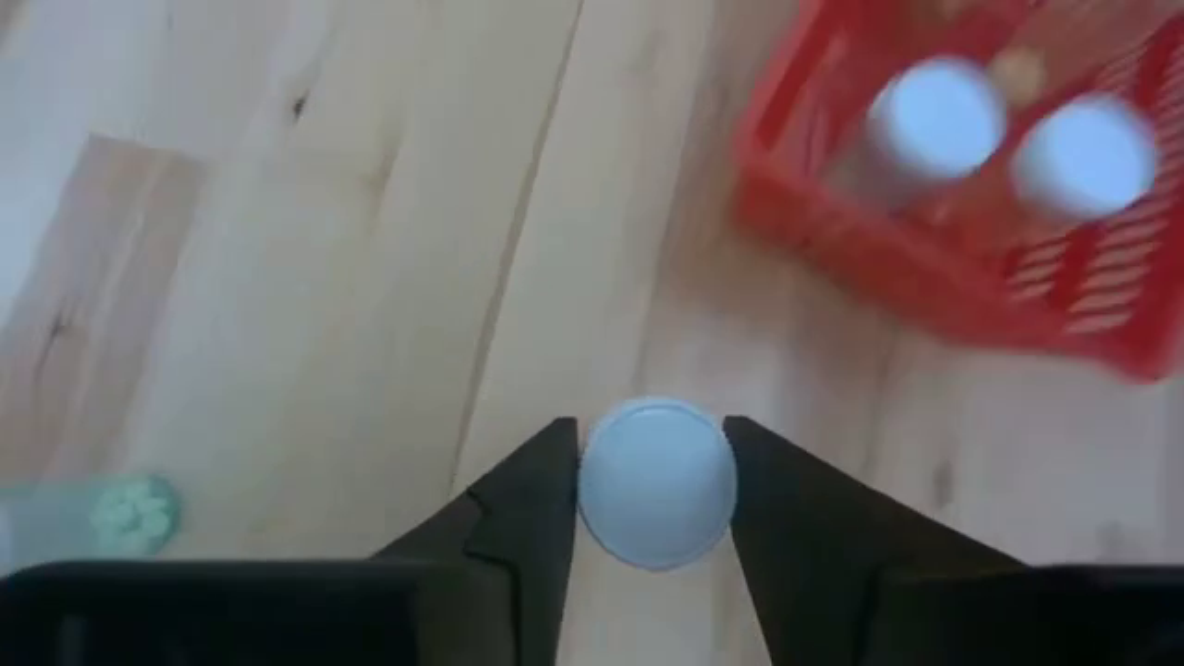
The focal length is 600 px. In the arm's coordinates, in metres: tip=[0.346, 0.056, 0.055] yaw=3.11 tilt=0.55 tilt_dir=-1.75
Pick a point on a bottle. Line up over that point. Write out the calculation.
Bottle: at (657, 483)
Spot straight below the gripper: (651, 437)
Offset right in the picture ≈ -0.002 m
Offset up in the picture ≈ -0.008 m
Picture right, in the arm's axes = (cos(yaw), sin(yaw)) = (cos(3.11), sin(3.11)) = (-1.000, 0.032)
Picture up, in the arm's axes = (-sin(yaw), cos(yaw)) = (-0.032, -1.000)
Move = offset right · picture right + offset up · picture up = -0.002 · (-1.000, 0.032) + (-0.008) · (-0.032, -1.000) = (0.002, 0.008) m
Goal = tip + move = (0.346, 0.056) + (0.002, 0.008) = (0.348, 0.064) m
Length of the move = √(0.002² + 0.008²) = 0.008 m
Lined up before the move (within 0.02 m)? 0.008 < 0.02, so yes
